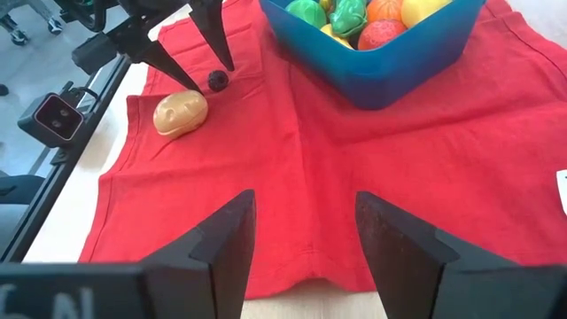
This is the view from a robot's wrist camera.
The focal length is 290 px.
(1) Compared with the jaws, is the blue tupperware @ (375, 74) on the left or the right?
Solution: Right
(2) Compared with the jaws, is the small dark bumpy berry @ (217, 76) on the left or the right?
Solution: Left
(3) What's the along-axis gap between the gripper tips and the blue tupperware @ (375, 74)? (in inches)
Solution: 4.7in
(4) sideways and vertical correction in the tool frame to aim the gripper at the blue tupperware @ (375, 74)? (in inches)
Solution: Right by 2.2in and up by 1.6in
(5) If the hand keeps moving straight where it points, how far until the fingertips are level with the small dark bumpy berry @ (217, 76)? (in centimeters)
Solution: 24.1cm
